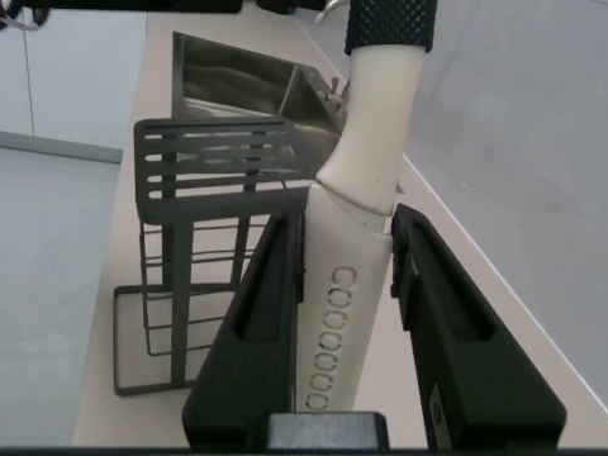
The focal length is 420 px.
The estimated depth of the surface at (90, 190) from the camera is 135.2 cm.
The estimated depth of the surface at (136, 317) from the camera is 39.6 cm.
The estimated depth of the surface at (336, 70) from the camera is 109.7 cm.
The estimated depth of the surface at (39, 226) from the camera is 121.2 cm.
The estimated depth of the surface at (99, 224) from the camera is 128.6 cm.
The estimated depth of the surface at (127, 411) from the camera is 33.6 cm.
